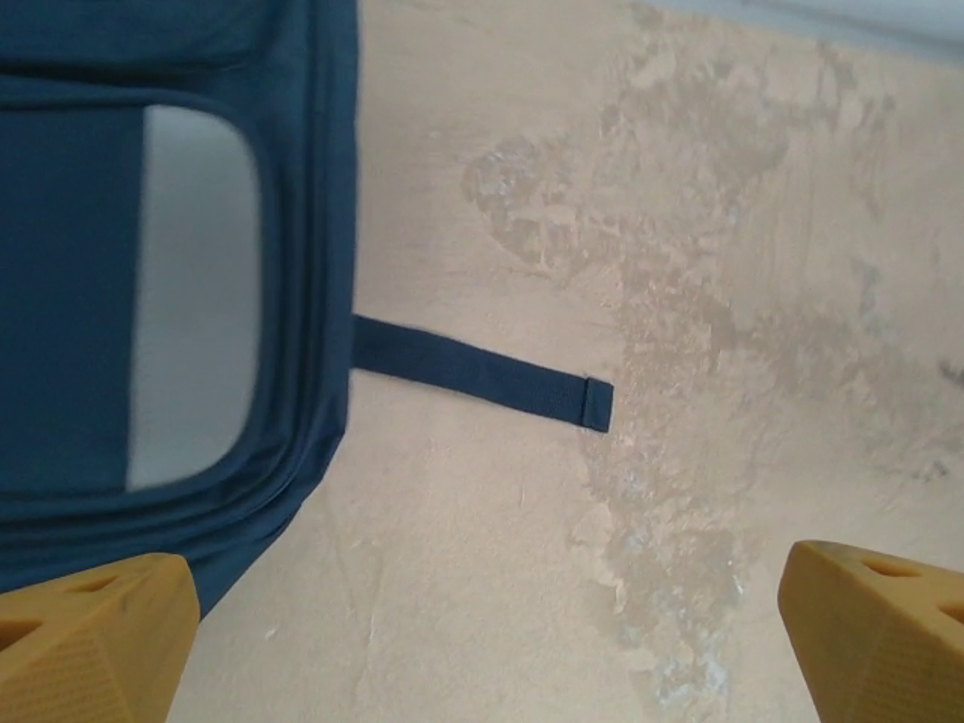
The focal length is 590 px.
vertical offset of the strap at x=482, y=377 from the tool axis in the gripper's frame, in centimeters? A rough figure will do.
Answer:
6 centimeters down.
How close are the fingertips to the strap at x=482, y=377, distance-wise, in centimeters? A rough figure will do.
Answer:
18 centimeters.
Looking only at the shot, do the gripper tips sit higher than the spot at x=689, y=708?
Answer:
Yes.
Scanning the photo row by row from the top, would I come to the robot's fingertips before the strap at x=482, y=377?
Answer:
No.
